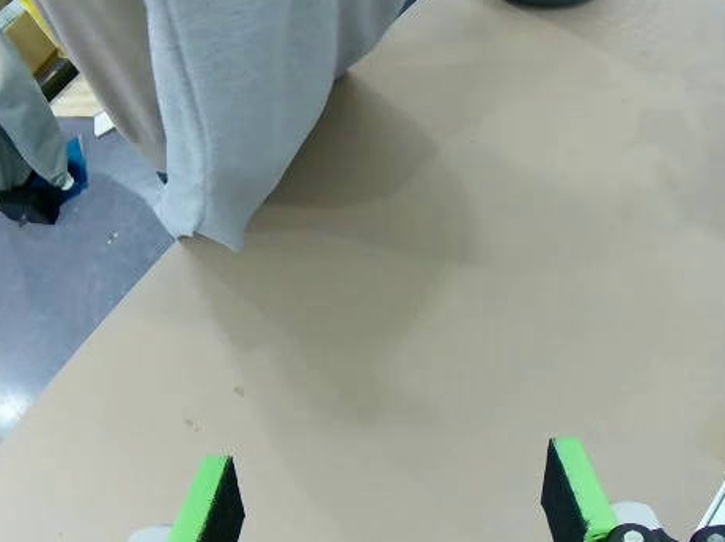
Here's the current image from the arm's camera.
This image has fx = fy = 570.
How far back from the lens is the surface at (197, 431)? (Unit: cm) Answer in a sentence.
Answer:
It's roughly 50.2 cm from the lens.
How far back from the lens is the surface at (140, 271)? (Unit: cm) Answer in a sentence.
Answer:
It's roughly 166.7 cm from the lens.
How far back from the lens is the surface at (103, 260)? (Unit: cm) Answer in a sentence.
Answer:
It's roughly 171.7 cm from the lens.
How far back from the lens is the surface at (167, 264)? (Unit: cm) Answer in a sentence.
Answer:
It's roughly 59.3 cm from the lens.
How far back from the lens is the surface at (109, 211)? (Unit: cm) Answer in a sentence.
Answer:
It's roughly 181.2 cm from the lens.
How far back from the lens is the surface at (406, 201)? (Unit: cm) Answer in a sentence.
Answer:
It's roughly 57.1 cm from the lens.
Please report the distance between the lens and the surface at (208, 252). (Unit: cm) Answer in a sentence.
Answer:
That's 59.1 cm.
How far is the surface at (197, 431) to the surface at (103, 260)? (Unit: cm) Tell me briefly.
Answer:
Approximately 140.8 cm.
